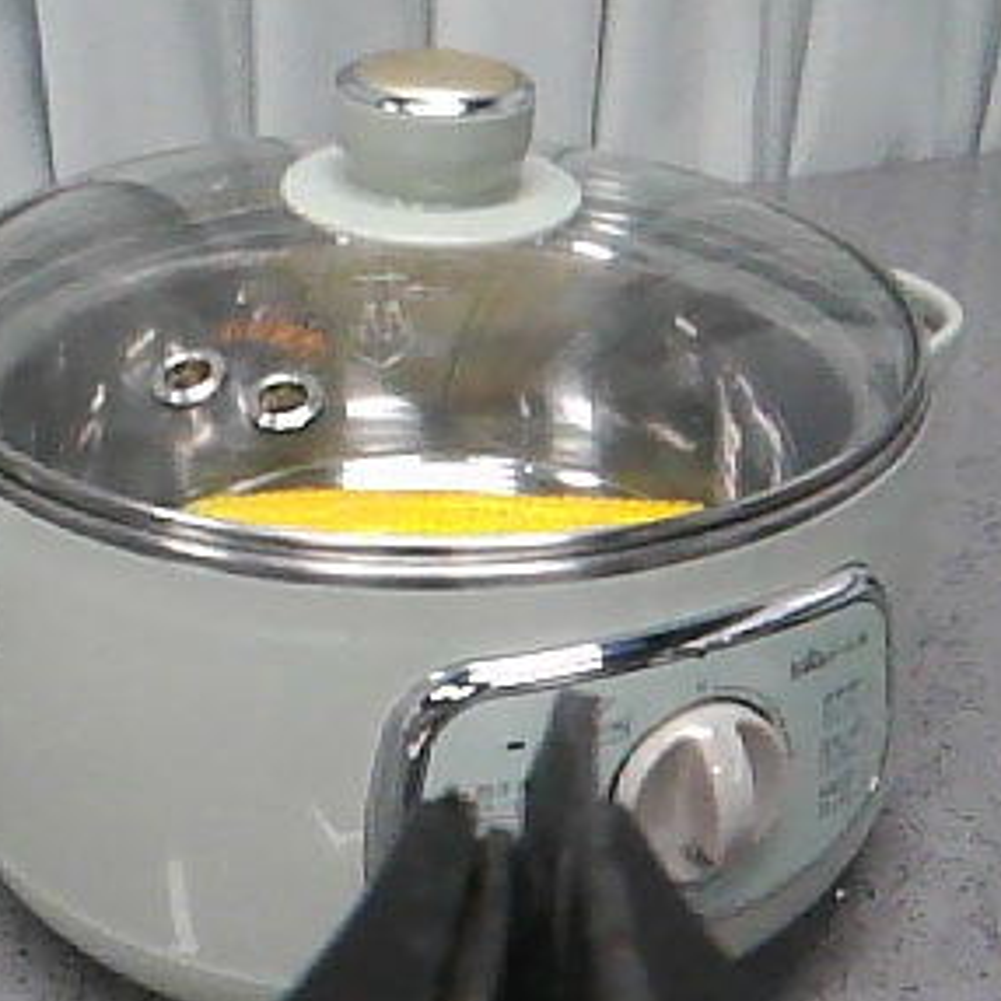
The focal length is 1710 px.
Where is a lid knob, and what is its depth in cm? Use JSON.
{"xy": [439, 120], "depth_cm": 37.3}
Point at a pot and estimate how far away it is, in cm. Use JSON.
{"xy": [320, 617], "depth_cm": 31.9}
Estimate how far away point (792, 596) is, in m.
0.349
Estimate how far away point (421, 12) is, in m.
0.854
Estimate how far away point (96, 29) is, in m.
0.770
